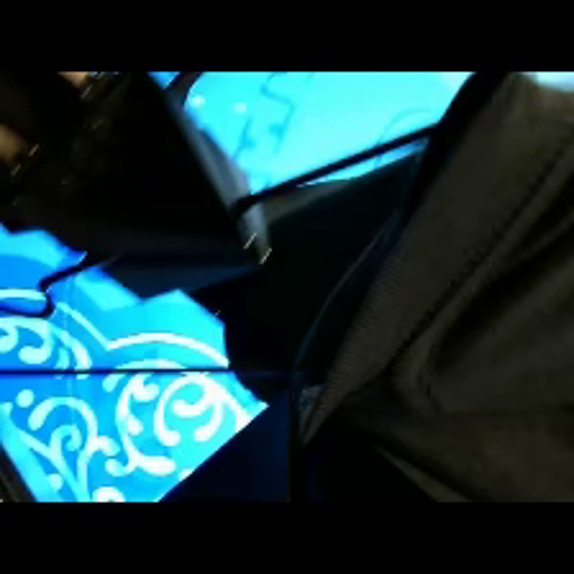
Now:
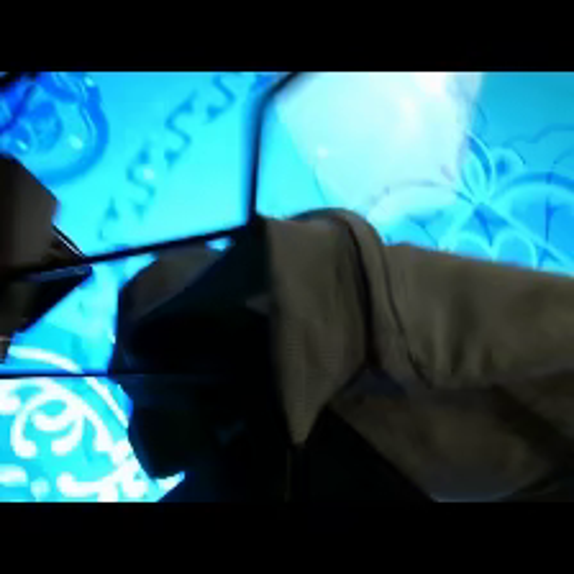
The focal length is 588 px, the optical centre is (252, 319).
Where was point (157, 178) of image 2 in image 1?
[263, 134]
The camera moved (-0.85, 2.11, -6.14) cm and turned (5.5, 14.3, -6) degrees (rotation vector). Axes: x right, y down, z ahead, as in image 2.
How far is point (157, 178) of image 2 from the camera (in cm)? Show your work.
Same point in image 1: (263, 134)
Lens distortion: small
With the camera's turn undone = (263, 134) rotated by (-5.5, -14.3, 6) degrees = (132, 186)
Shift in x = 132 - 157 = -25 px
Pixels from centre = 132 - 252 = -120 px
Depth = (focal length * move right - pixels from centre * move ahead) / shift = (588 * (-0.85) - (-120) * (-6.14)) / (-25) = (-499.8 - 736.8) / (-25) = -1236.6 / (-25) = 49.5 cm
